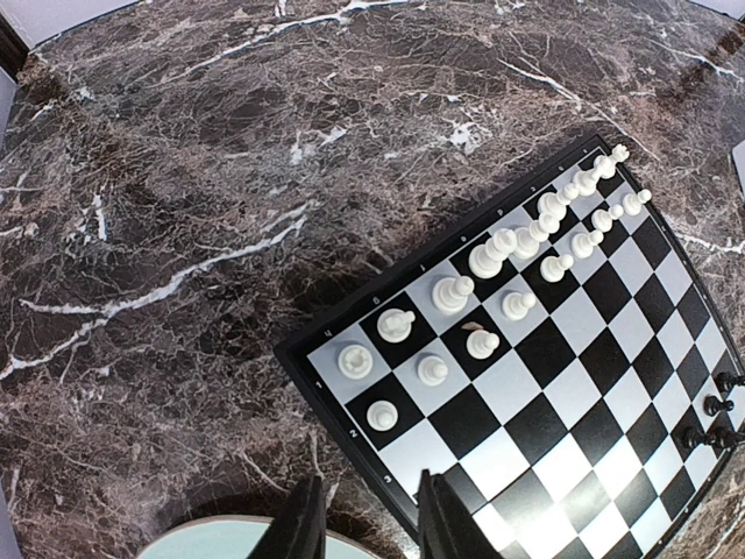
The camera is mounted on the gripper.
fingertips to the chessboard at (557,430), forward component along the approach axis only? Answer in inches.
It's 3.5 in.

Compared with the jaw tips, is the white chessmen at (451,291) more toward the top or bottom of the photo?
The white chessmen at (451,291) is nearer the top of the photo than the jaw tips.

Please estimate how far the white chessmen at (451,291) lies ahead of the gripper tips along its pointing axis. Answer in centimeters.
About 12.1 cm along the axis.

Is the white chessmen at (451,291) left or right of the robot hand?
Should be right.

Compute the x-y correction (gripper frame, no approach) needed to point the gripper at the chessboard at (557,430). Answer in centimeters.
It's 11.1 cm to the right and 7.6 cm down in the gripper's frame.

